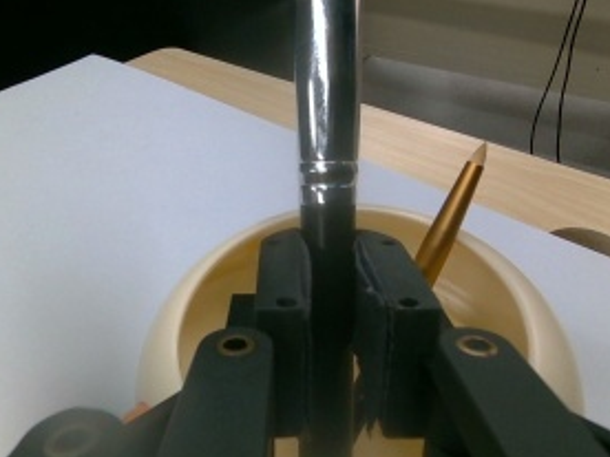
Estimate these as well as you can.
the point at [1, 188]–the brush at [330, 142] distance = 13.9 inches.
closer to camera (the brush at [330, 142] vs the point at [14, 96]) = The brush at [330, 142].
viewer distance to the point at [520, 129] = 59.0 inches.
